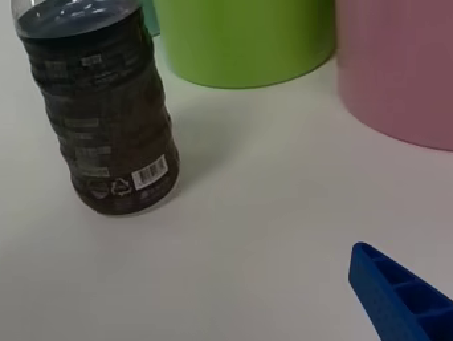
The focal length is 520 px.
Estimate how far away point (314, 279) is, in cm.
24.8
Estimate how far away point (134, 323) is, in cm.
24.8
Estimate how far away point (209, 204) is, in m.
0.306
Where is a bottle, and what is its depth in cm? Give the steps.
Position in the image: (88, 43)
Opposite edges: (32, 66), (145, 25)
Apparent size = sqrt((145 - 32)^2 + (66 - 25)^2) = 120 px
Actual size: about 6.2 cm
Depth = focal length * actual size / apparent size = 520 * 6.2 / 120 = 26.9 cm
